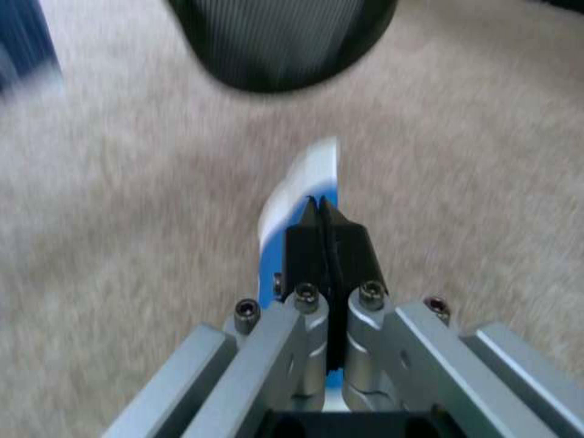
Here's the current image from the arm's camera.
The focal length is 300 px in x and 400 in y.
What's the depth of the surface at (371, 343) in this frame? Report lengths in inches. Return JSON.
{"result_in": 3.5}

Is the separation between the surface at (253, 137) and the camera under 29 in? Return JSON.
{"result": true}

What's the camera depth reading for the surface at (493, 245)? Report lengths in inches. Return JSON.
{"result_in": 10.0}

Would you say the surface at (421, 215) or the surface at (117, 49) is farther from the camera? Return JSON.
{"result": "surface at (117, 49)"}

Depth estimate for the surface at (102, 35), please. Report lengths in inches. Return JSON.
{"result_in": 17.4}

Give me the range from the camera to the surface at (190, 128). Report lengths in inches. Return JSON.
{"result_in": 12.5}

